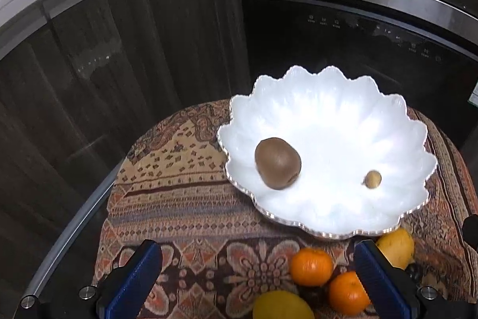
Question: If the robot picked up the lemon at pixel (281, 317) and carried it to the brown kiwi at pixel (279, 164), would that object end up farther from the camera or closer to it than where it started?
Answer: farther

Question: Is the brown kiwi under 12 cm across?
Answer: yes

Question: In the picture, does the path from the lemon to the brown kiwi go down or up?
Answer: up

